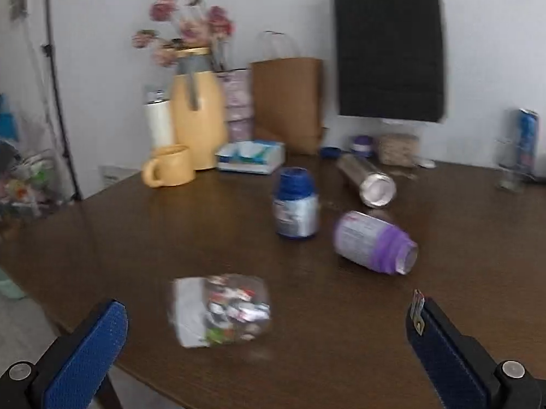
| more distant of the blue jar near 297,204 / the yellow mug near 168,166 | yellow mug |
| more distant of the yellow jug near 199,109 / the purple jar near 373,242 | yellow jug |
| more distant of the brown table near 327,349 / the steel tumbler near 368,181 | steel tumbler |
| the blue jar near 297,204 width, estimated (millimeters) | 66 |
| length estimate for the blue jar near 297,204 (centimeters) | 10.5 |
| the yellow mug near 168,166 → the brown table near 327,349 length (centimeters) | 55.6 |
